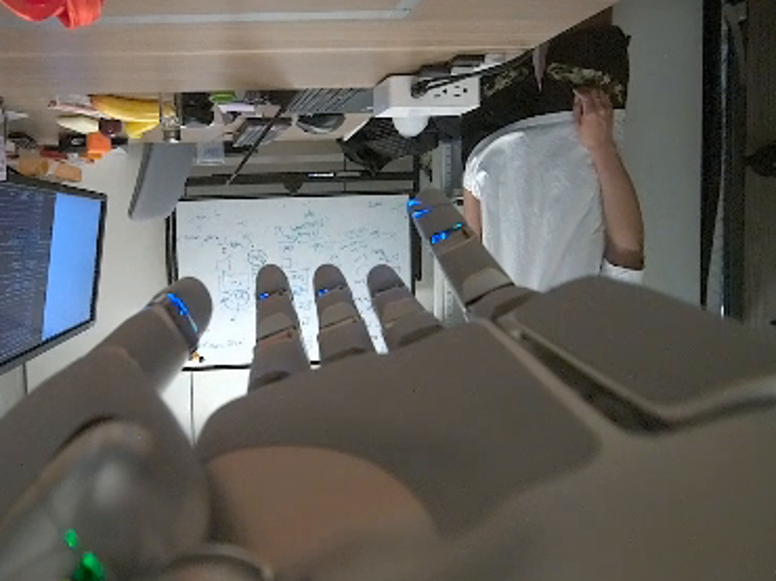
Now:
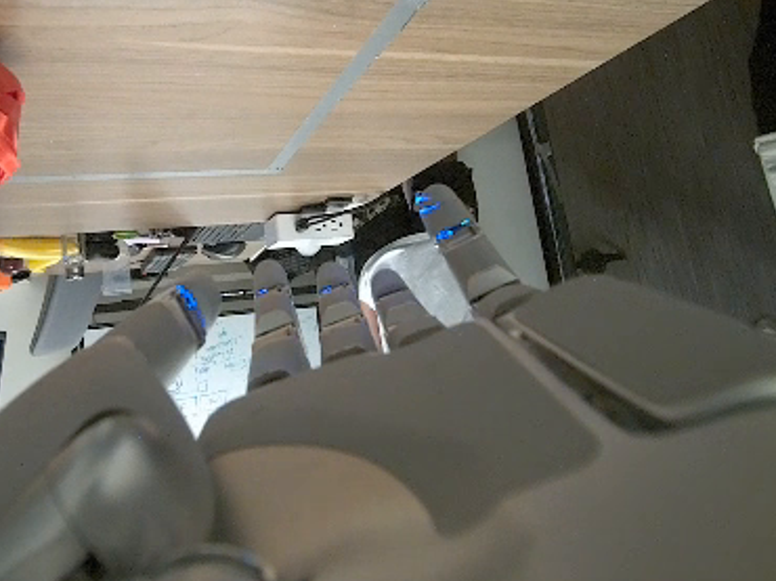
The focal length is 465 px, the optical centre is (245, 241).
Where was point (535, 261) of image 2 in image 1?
[689, 160]
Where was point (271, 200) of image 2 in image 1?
[388, 56]
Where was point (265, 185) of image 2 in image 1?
[385, 35]
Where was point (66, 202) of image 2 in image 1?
[164, 51]
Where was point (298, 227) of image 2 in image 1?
[415, 92]
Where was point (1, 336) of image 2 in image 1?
[102, 198]
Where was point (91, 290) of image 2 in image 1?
[184, 161]
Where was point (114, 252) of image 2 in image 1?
[209, 118]
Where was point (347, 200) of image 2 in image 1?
[479, 58]
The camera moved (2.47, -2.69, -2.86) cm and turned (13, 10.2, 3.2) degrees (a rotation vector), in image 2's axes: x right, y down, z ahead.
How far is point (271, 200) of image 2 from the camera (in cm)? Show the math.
Match in image 1: (388, 56)
Lens distortion: small, but non-square pixels can throw off triangulation
Estimated depth ≈ 69.3 cm
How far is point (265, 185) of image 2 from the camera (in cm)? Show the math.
Match in image 1: (385, 35)
Lens distortion: small, but non-square pixels can throw off triangulation
Estimated depth ≈ 62.5 cm
